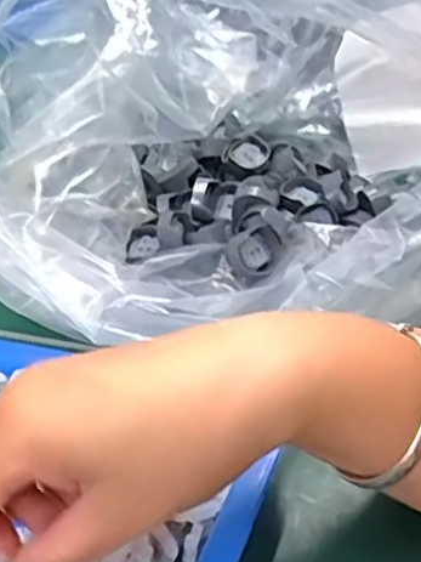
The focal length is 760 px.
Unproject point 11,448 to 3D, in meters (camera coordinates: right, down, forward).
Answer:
(-0.063, 0.053, 0.236)

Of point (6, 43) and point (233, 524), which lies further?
point (6, 43)

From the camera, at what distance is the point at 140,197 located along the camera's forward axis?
481 mm

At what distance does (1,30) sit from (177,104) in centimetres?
11.9

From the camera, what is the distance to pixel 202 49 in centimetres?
50.0

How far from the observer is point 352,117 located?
51.0cm

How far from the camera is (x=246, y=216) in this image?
0.422 m

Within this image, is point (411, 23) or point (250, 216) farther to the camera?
point (411, 23)

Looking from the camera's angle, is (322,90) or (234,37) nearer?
(234,37)

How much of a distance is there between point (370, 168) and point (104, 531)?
1.133 feet

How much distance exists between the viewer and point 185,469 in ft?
0.793

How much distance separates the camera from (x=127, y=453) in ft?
0.772

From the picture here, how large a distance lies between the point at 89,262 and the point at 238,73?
211 mm

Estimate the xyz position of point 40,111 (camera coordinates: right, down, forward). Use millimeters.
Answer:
(-90, -90, 407)

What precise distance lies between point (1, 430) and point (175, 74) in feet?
0.985

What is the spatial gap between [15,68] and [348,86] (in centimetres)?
21.8

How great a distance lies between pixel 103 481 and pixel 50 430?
0.079 feet

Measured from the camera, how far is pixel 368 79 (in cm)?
49.7

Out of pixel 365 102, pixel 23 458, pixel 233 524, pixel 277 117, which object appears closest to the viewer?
pixel 23 458

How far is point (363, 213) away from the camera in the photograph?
0.481 metres

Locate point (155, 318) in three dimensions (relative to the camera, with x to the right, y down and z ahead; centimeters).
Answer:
(-2.5, 1.7, 34.4)

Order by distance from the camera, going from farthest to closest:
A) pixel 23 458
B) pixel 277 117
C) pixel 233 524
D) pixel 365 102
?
pixel 277 117 → pixel 365 102 → pixel 233 524 → pixel 23 458

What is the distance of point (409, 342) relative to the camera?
27.4 cm
